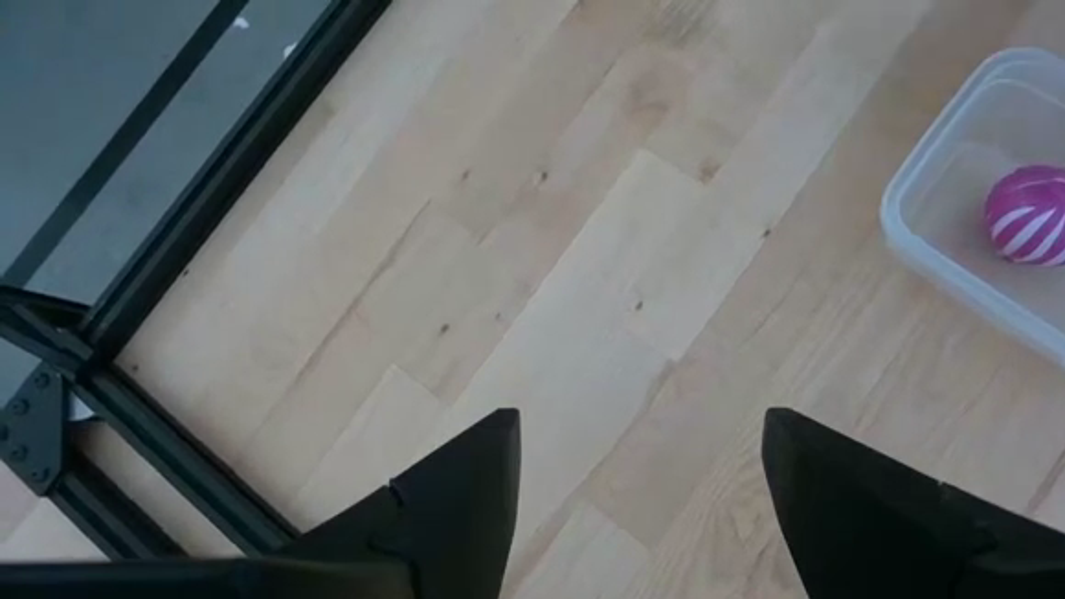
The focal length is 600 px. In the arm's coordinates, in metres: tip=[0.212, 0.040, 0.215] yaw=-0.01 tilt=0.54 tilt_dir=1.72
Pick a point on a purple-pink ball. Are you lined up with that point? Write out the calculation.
Purple-pink ball: pixel (1047, 210)
Spot straight below the gripper: (652, 446)
Error right in the picture ≈ 0.188 m
Error up in the picture ≈ 0.108 m
Picture right, in the arm's axes = (cos(yaw), sin(yaw)) = (cos(-0.01), sin(-0.01)) = (1.000, -0.010)
Picture up, in the arm's axes = (-sin(yaw), cos(yaw)) = (0.010, 1.000)
Move = error right × picture right + error up × picture up = 0.188 × (1.000, -0.010) + 0.108 × (0.010, 1.000) = (0.189, 0.106) m
Target = tip + move = (0.212, 0.040) + (0.189, 0.106) = (0.401, 0.146) m
Length of the move = √(0.189² + 0.106²) = 0.217 m
Lined up (within 0.02 m)? 0.217 ≥ 0.02, so no
